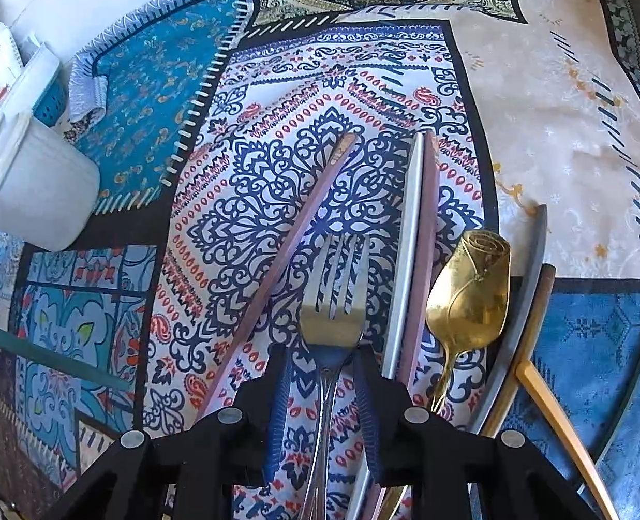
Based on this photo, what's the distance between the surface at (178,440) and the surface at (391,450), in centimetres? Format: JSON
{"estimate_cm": 5.5}

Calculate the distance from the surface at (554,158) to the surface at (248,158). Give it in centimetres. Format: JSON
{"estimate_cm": 17.0}

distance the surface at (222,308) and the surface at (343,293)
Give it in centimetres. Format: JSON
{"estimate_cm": 6.3}

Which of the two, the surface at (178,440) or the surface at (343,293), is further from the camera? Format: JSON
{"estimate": "surface at (343,293)"}

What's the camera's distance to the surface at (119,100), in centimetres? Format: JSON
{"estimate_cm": 25.0}

